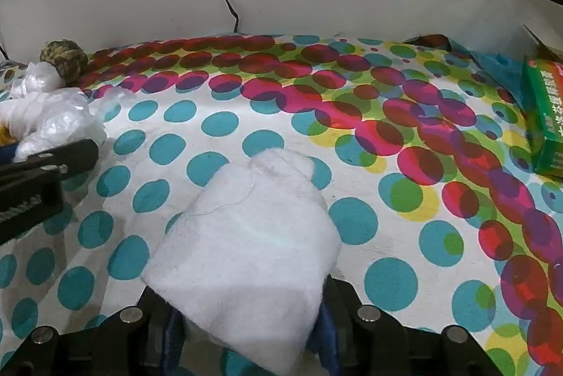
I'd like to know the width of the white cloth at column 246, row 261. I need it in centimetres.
It measures about 4.8 centimetres.
